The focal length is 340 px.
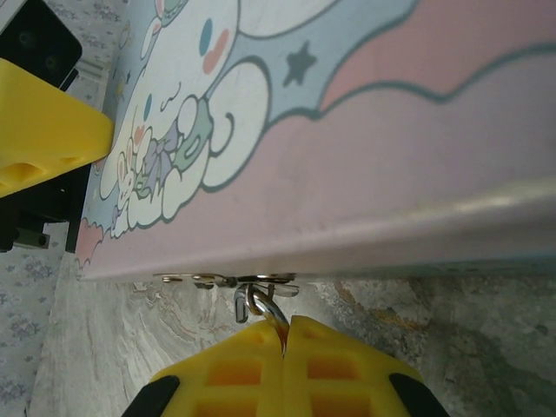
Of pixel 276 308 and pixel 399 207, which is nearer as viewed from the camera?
pixel 399 207

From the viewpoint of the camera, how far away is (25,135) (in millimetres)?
107

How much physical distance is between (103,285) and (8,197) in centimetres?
24.3

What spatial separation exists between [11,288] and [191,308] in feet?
2.200

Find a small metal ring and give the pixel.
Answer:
[261, 304]

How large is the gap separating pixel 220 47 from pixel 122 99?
0.075m

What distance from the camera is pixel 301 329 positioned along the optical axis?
8.4cm

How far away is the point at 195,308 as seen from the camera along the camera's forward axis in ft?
0.670

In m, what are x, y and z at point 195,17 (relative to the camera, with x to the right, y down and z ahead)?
(-0.020, -0.045, 0.079)

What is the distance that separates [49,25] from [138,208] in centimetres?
16.2

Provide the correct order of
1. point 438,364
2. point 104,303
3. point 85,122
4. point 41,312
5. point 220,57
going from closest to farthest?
point 220,57, point 438,364, point 85,122, point 104,303, point 41,312

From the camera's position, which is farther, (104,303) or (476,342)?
(104,303)

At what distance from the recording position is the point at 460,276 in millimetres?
92

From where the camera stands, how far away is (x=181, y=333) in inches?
8.38

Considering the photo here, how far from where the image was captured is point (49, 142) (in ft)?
0.365

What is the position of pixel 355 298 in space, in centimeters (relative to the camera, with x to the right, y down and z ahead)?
(2.7, 3.1, 11.7)

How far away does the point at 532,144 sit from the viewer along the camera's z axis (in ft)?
0.094

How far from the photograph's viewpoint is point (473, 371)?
8.5 cm
